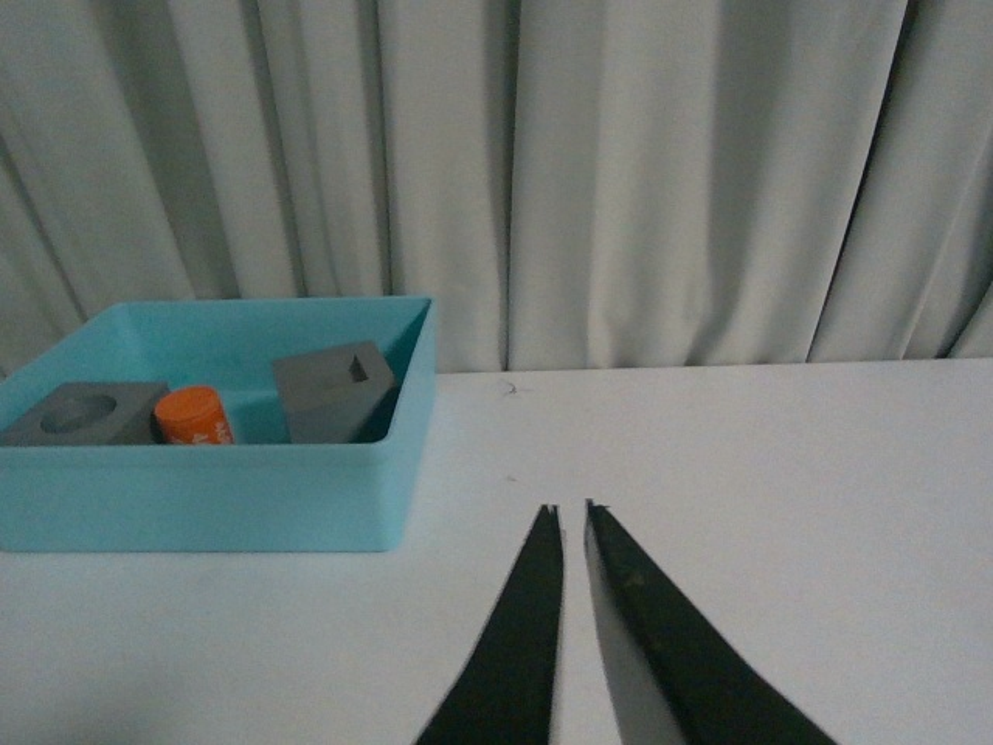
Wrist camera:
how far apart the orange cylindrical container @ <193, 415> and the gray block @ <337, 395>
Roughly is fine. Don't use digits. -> Four inches.
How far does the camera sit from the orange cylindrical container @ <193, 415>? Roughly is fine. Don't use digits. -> Eighteen inches.
